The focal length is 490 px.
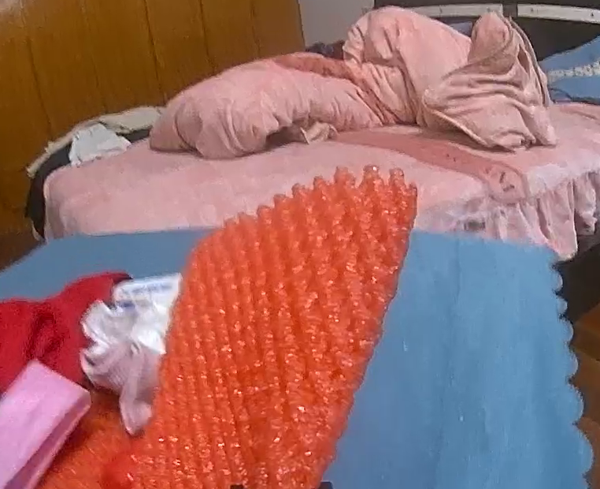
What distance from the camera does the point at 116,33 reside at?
2798 mm

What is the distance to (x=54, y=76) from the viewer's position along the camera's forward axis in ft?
8.711

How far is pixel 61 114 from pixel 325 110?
227.7 cm

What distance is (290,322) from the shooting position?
0.131 metres

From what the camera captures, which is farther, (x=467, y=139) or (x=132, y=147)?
(x=132, y=147)

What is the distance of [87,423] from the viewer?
0.736 ft

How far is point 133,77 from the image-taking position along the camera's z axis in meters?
2.955

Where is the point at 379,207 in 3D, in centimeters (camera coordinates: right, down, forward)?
(2.3, -1.2, 14.2)

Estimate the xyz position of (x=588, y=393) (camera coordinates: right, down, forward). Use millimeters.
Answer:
(645, 287, 898)

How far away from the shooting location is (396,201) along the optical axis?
0.472 feet

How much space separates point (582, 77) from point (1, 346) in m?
1.990

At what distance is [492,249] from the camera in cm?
39.8

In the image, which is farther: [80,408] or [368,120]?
[368,120]

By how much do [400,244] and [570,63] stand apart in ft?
6.610

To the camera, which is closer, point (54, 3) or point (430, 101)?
point (430, 101)

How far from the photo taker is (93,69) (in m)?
2.786

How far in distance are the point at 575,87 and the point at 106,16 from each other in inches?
104.34
